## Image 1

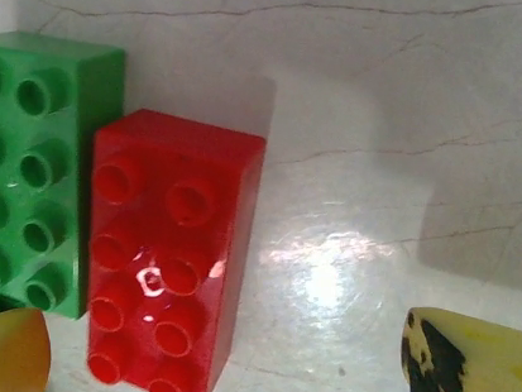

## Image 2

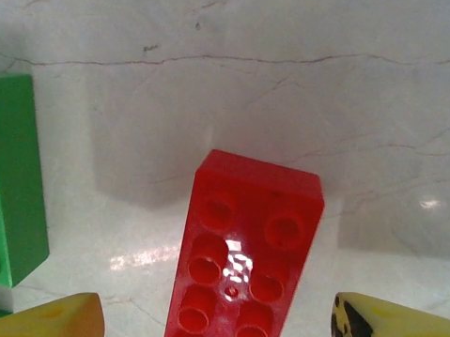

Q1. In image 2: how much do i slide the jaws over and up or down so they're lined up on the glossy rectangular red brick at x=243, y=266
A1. Right: 0.7 cm, then up: 1.0 cm.

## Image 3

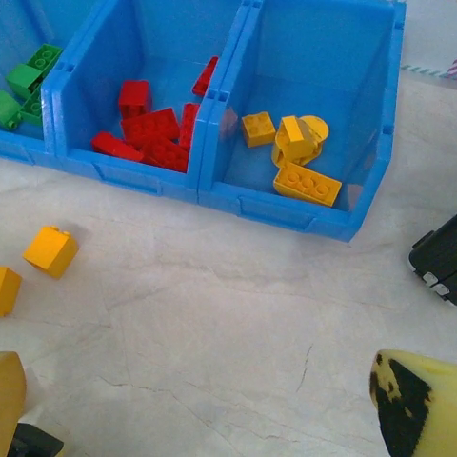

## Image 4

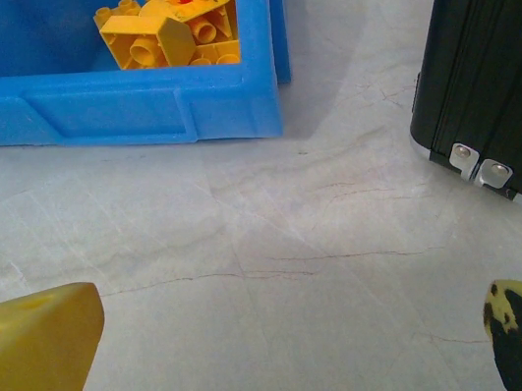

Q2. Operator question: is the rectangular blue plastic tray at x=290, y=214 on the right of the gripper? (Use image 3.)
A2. Yes.

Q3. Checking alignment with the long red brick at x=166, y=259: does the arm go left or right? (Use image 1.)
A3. Left.

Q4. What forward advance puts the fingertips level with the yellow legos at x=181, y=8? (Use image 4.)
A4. 17.9 cm.

